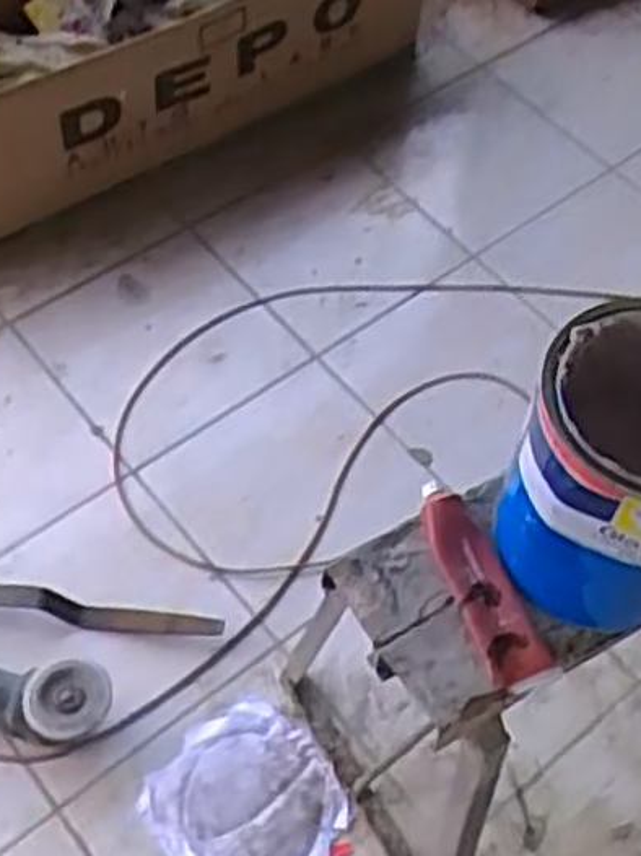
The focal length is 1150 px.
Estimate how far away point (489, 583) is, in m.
0.89
